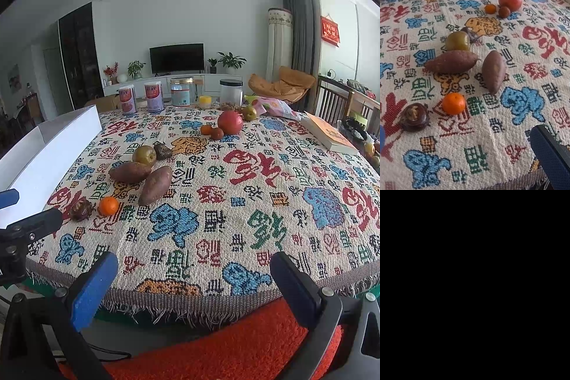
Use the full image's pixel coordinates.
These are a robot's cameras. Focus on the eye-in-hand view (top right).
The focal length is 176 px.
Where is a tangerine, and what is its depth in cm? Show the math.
Location: (453, 103)
Opposite edges: (441, 103), (466, 103)
Apparent size = 466 - 441 = 25 px
True size: about 3.4 cm
Depth = focal length * true size / apparent size = 176 * 3.4 / 25 = 23.9 cm
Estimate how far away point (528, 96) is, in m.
0.270
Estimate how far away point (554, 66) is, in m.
0.315
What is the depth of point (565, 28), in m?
0.409
